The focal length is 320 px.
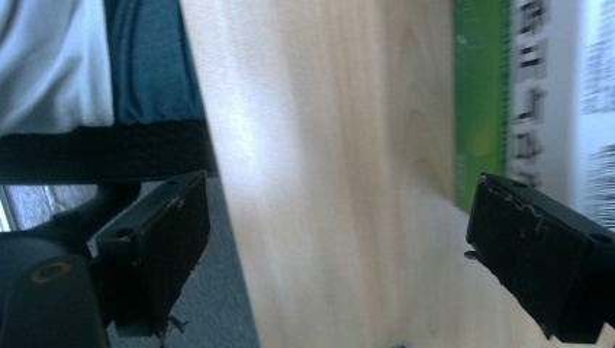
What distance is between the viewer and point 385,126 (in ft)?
0.622

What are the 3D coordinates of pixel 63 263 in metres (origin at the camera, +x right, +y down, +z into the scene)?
(-0.047, 0.017, 0.060)

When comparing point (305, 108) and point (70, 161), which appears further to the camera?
point (70, 161)

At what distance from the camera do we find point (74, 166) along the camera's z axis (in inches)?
14.03

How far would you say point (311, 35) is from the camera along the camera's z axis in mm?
181

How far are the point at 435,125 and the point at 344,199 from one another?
0.071m

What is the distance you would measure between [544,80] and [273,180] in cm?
14.3

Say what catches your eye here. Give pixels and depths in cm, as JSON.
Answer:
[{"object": "green-and-white box", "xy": [534, 93], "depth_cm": 12.1}]

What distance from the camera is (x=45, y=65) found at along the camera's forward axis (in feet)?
0.769

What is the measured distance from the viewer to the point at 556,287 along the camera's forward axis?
68mm

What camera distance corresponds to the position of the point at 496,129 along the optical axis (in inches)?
5.81

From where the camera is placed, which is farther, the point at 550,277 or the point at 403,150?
the point at 403,150

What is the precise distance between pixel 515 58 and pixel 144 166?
1.153 ft

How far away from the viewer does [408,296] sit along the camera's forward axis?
0.699 feet

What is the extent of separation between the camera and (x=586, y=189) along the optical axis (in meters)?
0.106

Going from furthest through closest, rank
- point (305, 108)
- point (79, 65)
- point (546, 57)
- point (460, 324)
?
point (79, 65) > point (460, 324) > point (305, 108) > point (546, 57)

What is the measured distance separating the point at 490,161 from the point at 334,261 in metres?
0.112

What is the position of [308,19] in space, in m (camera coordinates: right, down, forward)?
(0.001, -0.089, 0.179)
